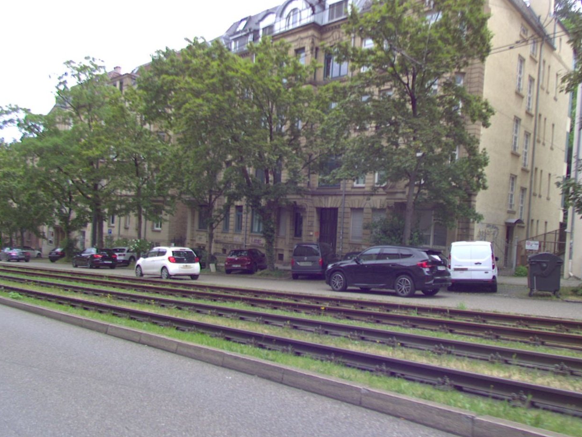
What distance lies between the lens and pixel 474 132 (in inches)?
765

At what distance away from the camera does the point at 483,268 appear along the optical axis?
1625cm

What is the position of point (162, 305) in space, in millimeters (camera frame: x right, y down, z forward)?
(-2866, 1908, 10713)

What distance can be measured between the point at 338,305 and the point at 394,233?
9249 mm

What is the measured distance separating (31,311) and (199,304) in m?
3.23

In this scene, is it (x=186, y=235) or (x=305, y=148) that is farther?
(x=186, y=235)

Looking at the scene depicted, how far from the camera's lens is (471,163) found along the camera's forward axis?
21.1 meters

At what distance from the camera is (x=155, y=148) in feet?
105

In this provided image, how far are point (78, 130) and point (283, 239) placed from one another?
64.8ft

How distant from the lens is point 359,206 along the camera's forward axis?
2836cm

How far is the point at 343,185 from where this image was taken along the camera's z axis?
2908 centimetres

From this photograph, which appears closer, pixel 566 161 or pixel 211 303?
pixel 211 303

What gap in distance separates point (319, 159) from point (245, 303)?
16.8m

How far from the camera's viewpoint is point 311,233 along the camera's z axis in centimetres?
3092

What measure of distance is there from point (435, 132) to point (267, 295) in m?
8.53

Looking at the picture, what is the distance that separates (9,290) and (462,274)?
12.5m

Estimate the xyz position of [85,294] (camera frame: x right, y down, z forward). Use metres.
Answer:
(-5.58, 2.01, 13.16)

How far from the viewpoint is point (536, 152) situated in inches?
1164

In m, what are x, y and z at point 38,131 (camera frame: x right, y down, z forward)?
(-19.26, -6.42, 37.72)

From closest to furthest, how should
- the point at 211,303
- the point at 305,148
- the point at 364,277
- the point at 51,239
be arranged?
the point at 211,303 → the point at 364,277 → the point at 305,148 → the point at 51,239

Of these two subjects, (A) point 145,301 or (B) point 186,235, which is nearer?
(A) point 145,301

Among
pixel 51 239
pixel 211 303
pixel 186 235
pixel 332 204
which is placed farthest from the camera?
pixel 51 239

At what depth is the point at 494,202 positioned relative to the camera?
987 inches
